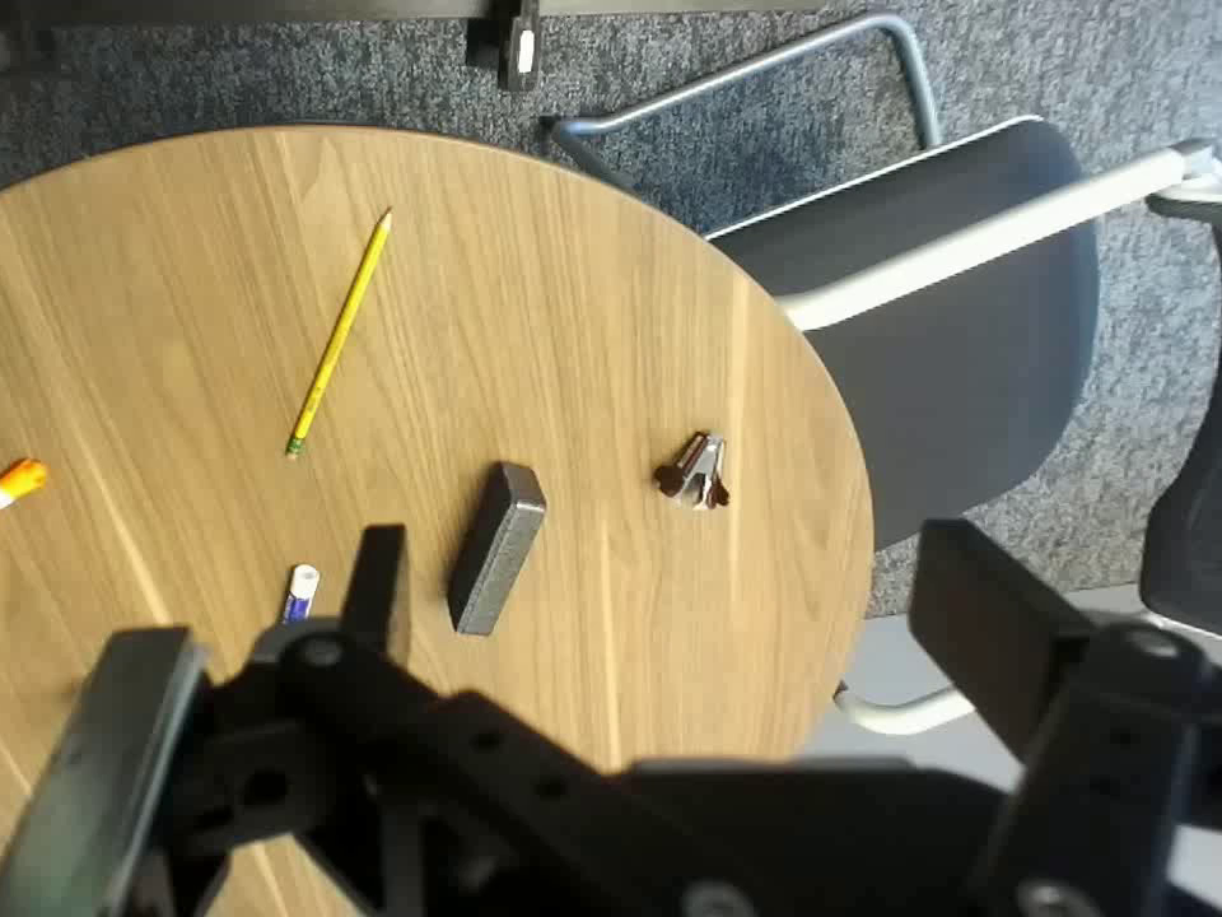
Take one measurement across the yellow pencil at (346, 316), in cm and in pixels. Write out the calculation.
Real span ~ 18.4 cm
Edge pixels: (289, 458), (389, 210)
Span in pixels = sqrt((389 - 289)**2 + (458 - 210)**2) = 267 px
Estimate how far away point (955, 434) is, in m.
1.10
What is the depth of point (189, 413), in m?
0.62
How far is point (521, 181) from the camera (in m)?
0.57
